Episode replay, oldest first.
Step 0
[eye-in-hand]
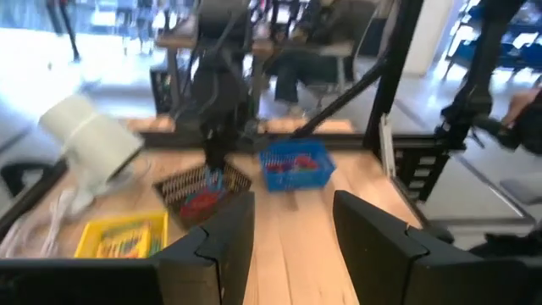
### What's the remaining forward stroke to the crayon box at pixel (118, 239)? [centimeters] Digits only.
24.0

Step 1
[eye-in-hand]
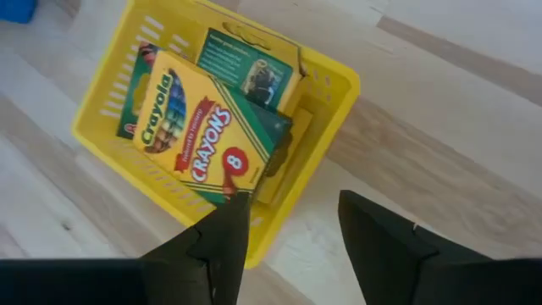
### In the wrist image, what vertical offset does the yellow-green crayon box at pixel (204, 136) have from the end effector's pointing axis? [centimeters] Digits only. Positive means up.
+0.8

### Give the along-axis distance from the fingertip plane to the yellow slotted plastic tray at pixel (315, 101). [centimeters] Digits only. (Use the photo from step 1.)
8.7

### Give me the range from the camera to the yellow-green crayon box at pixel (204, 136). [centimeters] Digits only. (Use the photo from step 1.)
17.1

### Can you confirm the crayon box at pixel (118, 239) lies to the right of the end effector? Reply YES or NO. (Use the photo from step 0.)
NO

